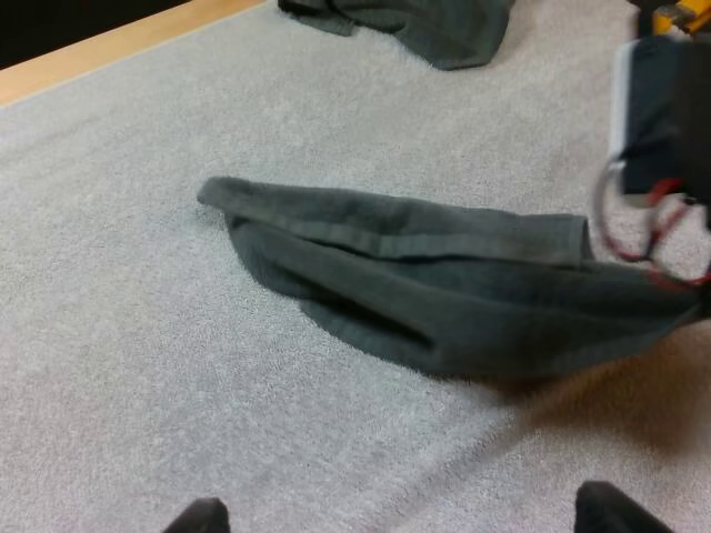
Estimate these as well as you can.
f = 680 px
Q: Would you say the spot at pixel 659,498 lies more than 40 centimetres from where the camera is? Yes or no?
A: no
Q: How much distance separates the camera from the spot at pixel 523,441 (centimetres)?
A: 32.6 centimetres
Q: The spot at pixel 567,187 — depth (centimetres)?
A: 42.4 centimetres
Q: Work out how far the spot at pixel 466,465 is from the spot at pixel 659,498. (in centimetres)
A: 8.9 centimetres
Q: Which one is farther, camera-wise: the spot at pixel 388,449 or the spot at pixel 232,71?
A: the spot at pixel 232,71
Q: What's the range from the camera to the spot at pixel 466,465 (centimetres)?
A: 32.4 centimetres
